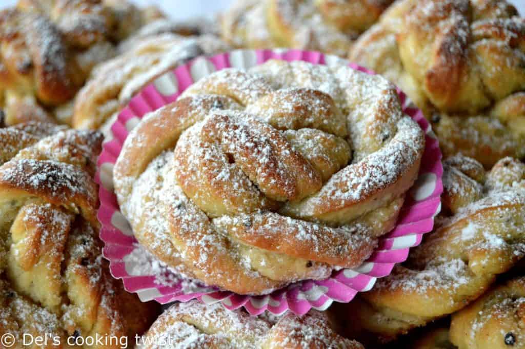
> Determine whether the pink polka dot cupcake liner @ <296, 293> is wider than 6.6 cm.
Yes.
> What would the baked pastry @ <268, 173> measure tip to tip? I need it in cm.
7.9
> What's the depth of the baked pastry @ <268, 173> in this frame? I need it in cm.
18.7
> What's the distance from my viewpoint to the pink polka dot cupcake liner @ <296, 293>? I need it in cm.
20.0
